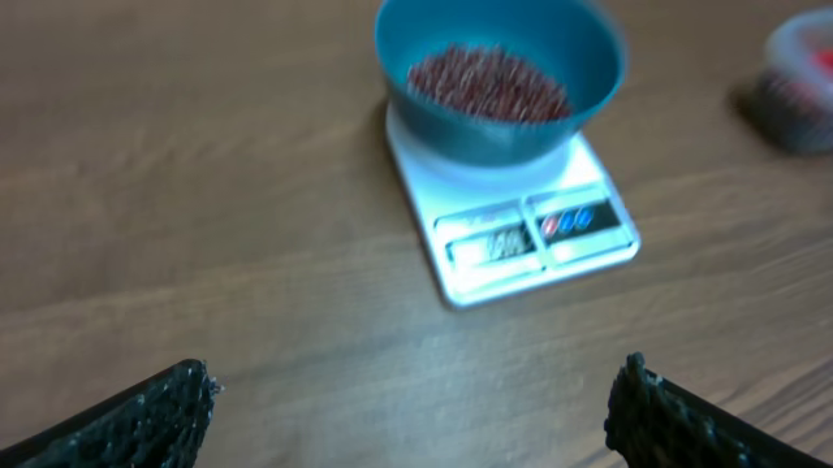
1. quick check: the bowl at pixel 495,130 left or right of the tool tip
right
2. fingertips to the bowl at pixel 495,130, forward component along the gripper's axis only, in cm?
17.1
